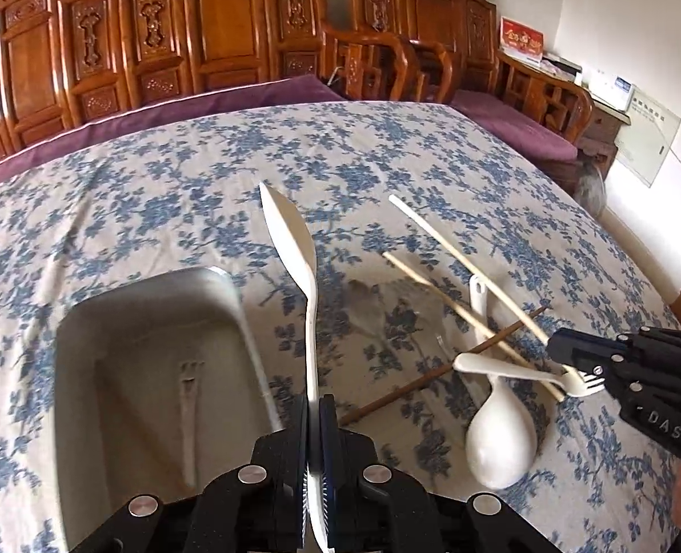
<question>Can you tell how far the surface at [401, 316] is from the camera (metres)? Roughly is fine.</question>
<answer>Its depth is about 0.27 metres.</answer>
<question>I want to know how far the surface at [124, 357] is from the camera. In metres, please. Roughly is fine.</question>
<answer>About 0.21 metres.</answer>
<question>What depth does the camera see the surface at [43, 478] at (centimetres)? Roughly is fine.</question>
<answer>Approximately 14 centimetres.</answer>
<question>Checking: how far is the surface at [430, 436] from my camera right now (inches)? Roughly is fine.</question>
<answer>Somewhere near 8 inches.</answer>
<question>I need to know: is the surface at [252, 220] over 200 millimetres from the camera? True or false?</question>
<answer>True.</answer>
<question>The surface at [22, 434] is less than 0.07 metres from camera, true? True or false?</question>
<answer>False.</answer>
